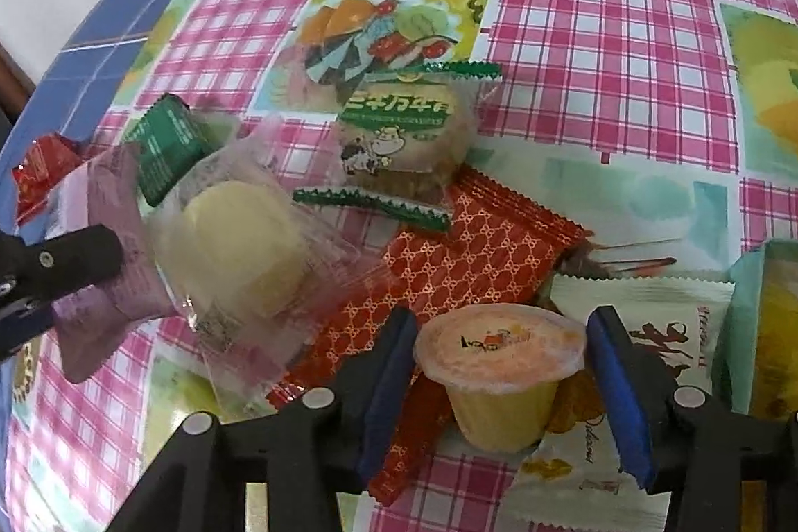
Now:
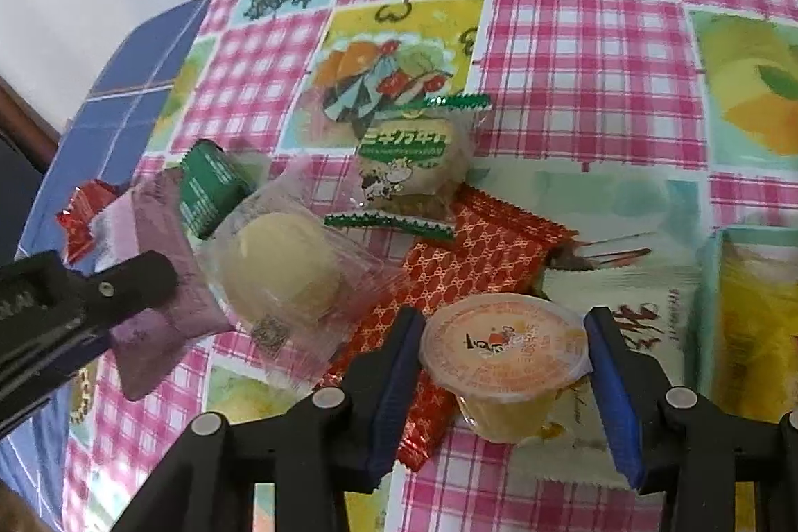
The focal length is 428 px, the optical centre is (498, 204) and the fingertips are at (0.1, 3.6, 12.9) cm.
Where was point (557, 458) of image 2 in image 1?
[559, 501]
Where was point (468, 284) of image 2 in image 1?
[462, 286]
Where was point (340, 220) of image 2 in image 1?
[312, 196]
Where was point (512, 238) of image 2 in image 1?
[518, 234]
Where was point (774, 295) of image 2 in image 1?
out of view
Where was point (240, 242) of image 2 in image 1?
[193, 213]
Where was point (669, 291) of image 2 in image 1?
[698, 310]
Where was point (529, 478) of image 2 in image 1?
[522, 521]
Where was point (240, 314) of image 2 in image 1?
[186, 298]
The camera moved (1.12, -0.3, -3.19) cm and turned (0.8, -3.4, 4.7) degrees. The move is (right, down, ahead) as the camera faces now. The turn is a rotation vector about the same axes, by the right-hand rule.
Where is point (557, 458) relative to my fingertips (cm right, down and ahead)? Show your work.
Same point in image 1: (559, 501)
Lens distortion: too large to triangulate
Depth by eye ≈ 13.7 cm
Right of the camera ≈ 2.2 cm
Down from the camera ≈ 9.4 cm
From the fingertips = (right, down, depth) - fingertips = (2.2, 9.4, 13.7) - (0.1, 3.6, 12.9) = (2.1, 5.8, 0.8) cm
Between the fingers? no
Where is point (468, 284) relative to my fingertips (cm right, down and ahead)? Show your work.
Same point in image 1: (462, 286)
Lens distortion: small
Without the rotation = (462, 286) rotated by (-0.8, 3.4, -4.7) degrees = (494, 294)
Parallax in x = 494 - 468 = 26 px
Pixels from centre = 494 - 498 = -4 px
Depth = (focal length × move right - pixels from centre × move ahead) / parallax = (428 × 1.12 - (-4) × (-3.19)) / 26 = (479.36 - 12.76) / 26 = 466.6 / 26 = 17.9 cm
Right of the camera = (x - centre x) × depth / focal length = (468 - 498) × 17.9 / 428 = -1.3 cm
Down from the camera = (y - centre y) × depth / focal length = (284 - 204) × 17.9 / 428 = 3.3 cm
From the fingertips = (right, down, depth) - fingertips = (-1.3, 3.3, 17.9) - (0.1, 3.6, 12.9) = (-1.4, -0.3, 5.0) cm
Between the fingers? no
